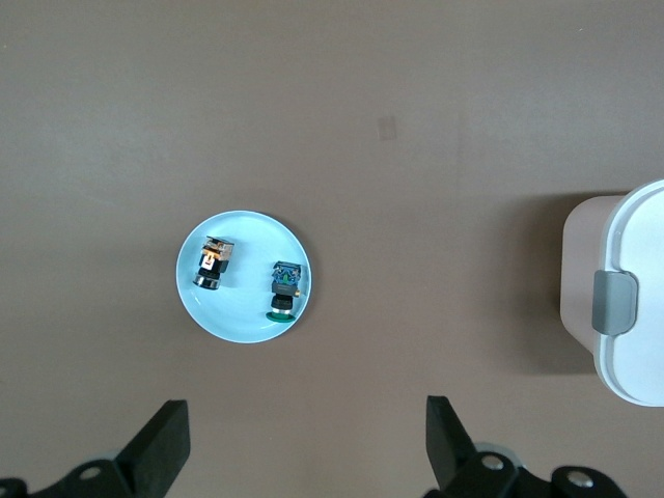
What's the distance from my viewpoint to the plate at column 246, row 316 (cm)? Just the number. 56.6
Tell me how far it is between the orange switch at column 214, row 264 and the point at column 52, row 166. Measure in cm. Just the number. 26.3
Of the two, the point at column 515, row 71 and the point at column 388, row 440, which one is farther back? point at column 388, row 440
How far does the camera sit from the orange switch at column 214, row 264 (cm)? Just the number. 51.9
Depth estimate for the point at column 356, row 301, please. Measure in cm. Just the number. 56.1
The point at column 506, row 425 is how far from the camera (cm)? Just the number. 58.7
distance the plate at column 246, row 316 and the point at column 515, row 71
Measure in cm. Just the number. 47.8
